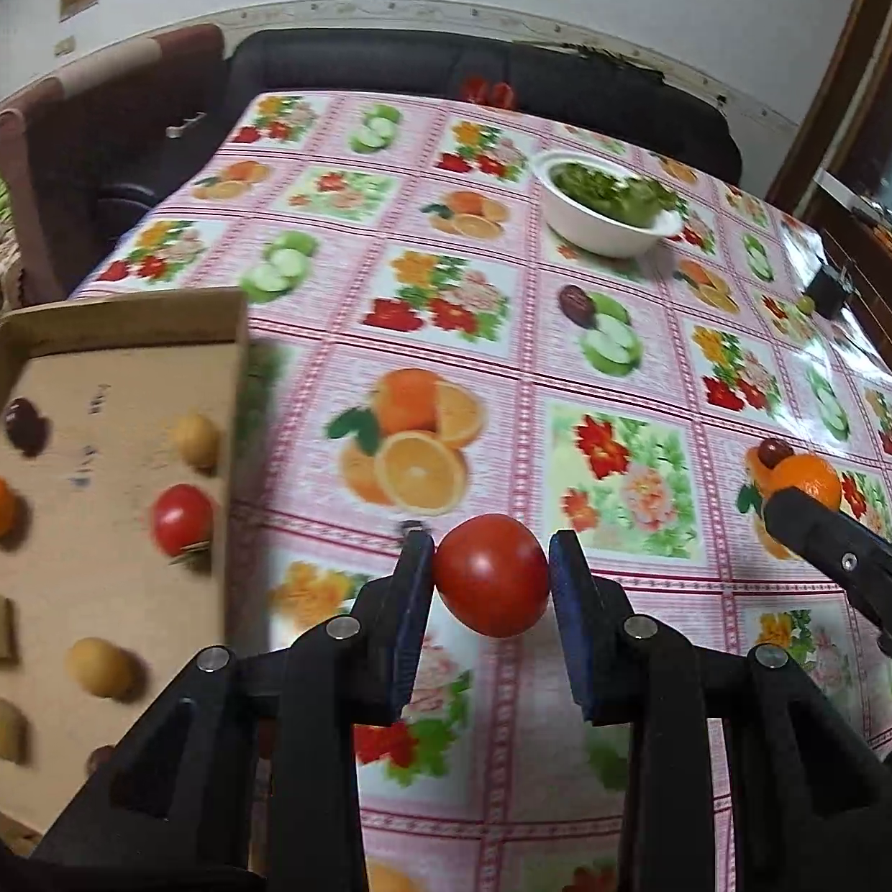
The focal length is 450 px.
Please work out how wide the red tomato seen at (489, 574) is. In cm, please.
roughly 3.1 centimeters
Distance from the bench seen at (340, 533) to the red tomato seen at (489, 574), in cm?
Around 10.3 centimeters.
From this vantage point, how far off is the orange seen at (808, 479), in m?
Close to 0.133 meters.
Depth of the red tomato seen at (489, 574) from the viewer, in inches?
Around 4.3 inches.
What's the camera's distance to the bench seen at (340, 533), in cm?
It's 18.8 centimeters away.
